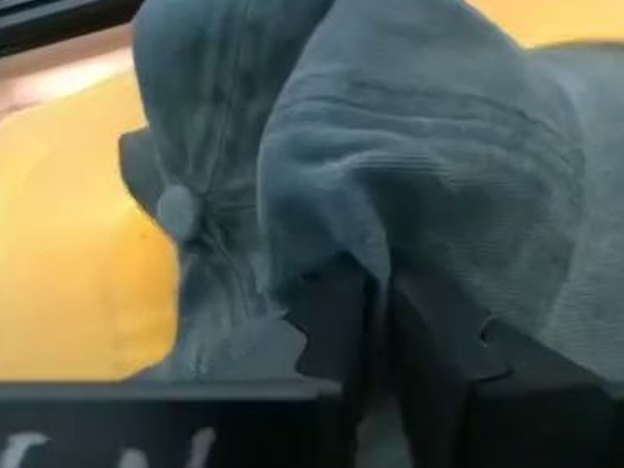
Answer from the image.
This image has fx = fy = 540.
Only counting the approach direction, the yellow tray @ <57, 214> is forward of the fingertip plane by 11.1 centimetres.
In the left-right direction, the yellow tray @ <57, 214> is displaced from the claw by 12.4 centimetres to the left.
